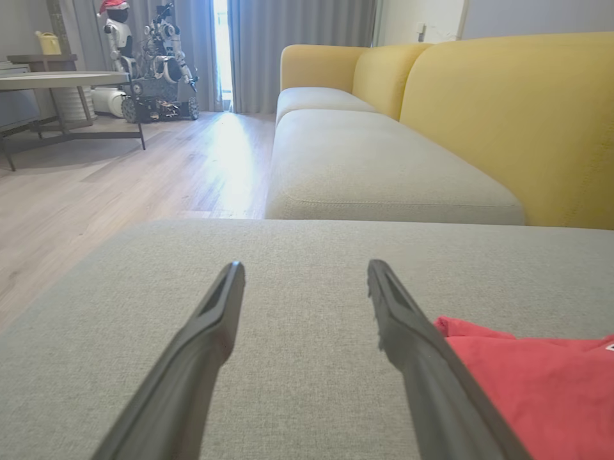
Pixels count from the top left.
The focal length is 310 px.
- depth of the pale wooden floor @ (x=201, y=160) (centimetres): 195
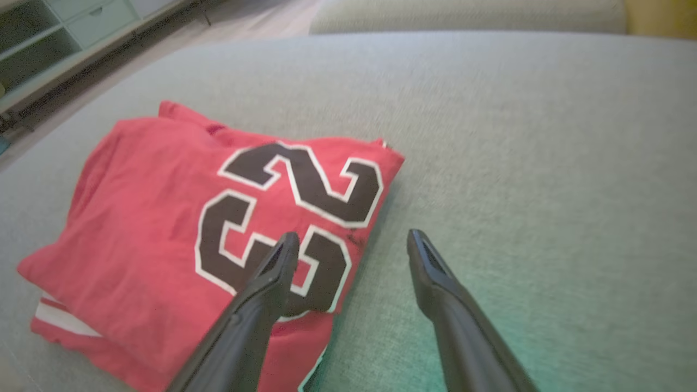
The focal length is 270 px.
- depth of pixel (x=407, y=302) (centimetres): 13
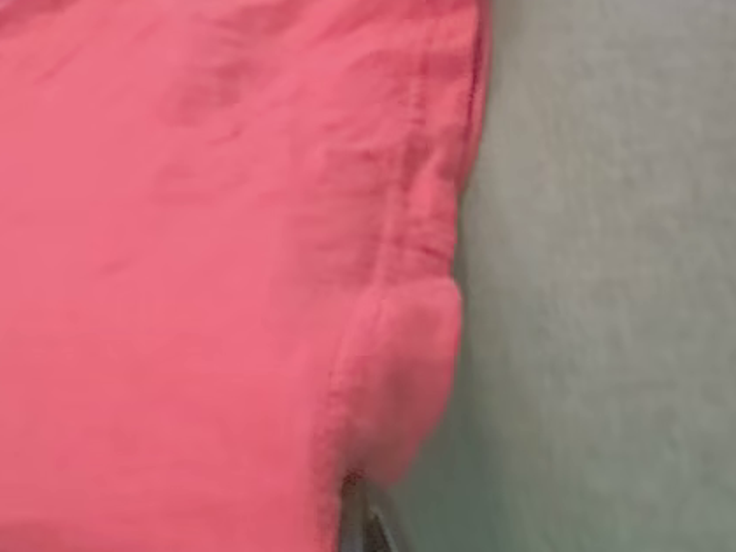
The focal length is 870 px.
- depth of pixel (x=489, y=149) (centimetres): 24
